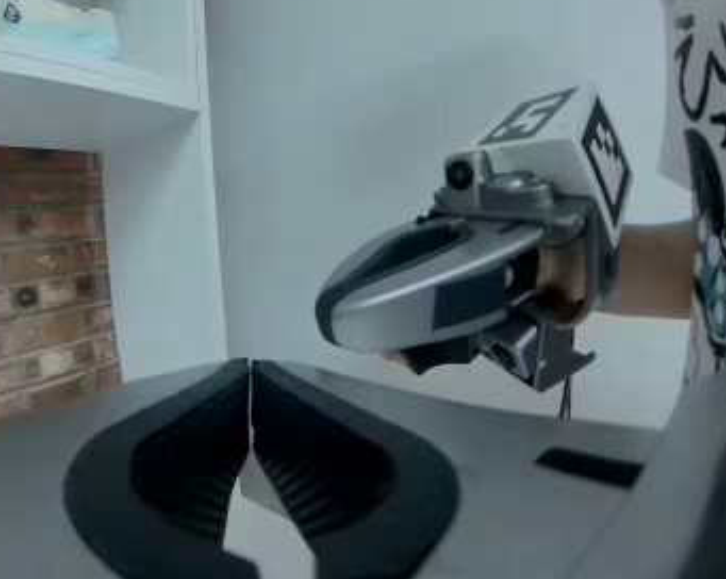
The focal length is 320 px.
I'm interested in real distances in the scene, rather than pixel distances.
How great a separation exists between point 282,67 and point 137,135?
1.250ft

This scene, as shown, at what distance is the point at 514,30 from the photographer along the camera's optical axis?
0.424 m

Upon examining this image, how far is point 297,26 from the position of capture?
0.509m

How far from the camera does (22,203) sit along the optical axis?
0.285 metres

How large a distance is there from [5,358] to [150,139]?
41.3 centimetres

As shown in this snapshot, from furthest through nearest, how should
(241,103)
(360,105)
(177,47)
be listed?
1. (241,103)
2. (360,105)
3. (177,47)

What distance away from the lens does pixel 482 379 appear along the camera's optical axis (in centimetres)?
60.2

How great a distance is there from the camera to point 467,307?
0.467ft

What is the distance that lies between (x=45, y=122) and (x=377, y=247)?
1.163ft

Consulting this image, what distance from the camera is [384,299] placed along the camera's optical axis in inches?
5.18

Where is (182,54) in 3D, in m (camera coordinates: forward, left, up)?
(0.250, 0.185, 0.256)

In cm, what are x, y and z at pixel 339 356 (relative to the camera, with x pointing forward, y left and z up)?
(67.5, 4.4, -13.5)

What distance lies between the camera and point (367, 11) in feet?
1.540

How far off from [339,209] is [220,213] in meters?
0.301

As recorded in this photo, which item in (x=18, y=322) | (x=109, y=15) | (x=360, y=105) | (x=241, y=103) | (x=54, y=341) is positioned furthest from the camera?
(x=241, y=103)

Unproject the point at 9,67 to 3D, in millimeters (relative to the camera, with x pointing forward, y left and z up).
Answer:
(91, 227, 139)

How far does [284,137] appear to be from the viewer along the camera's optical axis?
1.927 feet

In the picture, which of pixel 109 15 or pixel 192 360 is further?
pixel 192 360

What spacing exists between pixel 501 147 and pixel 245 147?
0.596 metres

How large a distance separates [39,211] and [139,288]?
21.3cm

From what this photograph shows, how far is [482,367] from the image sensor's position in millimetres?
596

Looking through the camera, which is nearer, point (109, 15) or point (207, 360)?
point (109, 15)
